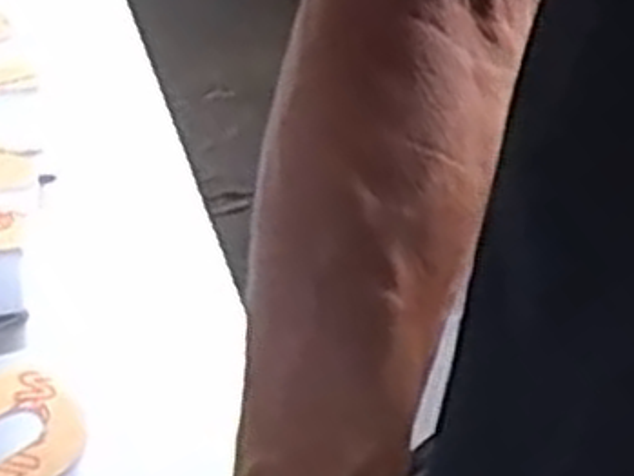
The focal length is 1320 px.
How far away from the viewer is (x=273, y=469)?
387 millimetres

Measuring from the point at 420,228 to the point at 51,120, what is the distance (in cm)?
29.5

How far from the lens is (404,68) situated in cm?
39.6

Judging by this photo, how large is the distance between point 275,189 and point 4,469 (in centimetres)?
15.7

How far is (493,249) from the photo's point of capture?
13.01 inches

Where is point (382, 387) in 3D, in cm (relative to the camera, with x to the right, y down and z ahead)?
(1.9, 4.4, 39.2)

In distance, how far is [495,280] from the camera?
12.95 inches

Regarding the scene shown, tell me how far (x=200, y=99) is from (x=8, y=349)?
48.07 inches

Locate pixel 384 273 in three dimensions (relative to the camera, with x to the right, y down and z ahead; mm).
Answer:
(20, 10, 393)

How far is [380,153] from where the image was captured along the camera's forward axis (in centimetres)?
39.6

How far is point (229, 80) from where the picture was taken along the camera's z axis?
1.777 m

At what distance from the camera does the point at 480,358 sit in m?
0.334

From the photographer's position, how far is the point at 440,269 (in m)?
0.412

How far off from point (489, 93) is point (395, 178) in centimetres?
4.8

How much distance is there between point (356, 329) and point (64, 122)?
11.80 inches

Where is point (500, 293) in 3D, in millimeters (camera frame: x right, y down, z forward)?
(46, 14, 327)

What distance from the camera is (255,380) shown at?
397mm
